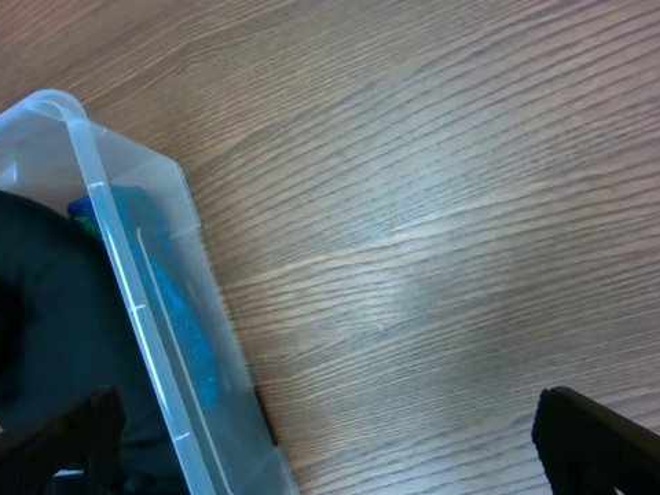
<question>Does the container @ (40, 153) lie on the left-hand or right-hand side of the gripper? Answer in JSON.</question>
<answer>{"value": "left"}</answer>
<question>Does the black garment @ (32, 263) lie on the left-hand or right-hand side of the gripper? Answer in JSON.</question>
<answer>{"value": "left"}</answer>
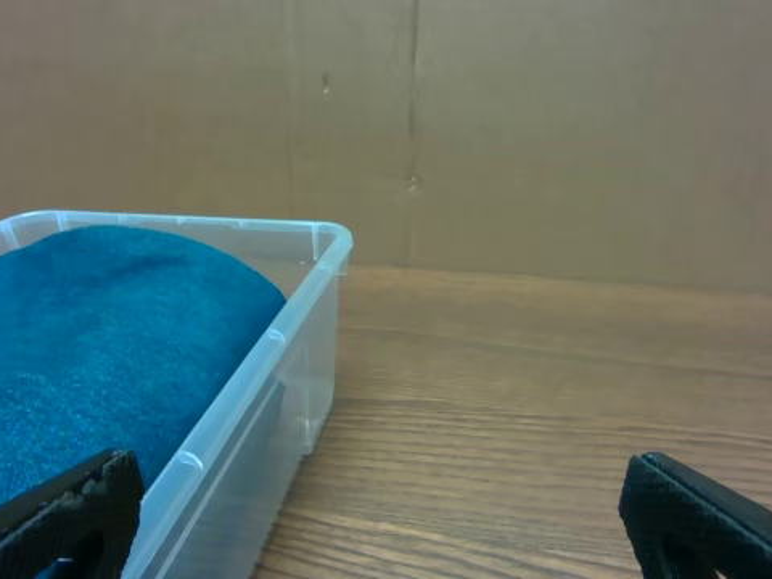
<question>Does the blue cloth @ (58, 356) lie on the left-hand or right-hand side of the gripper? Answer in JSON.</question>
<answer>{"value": "left"}</answer>
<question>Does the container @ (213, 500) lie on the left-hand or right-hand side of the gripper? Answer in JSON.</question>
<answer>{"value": "left"}</answer>
